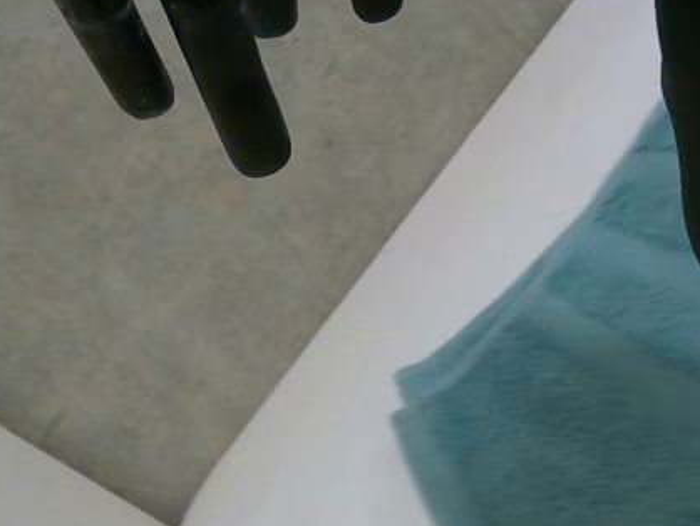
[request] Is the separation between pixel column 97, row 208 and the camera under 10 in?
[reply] No.
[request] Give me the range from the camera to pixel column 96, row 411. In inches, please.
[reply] 23.1 in.
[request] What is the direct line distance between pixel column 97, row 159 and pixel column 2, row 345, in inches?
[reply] 6.8 in.
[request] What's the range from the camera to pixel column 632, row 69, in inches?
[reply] 17.8 in.
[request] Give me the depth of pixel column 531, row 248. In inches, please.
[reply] 16.1 in.
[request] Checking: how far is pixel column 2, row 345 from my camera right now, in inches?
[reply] 22.2 in.
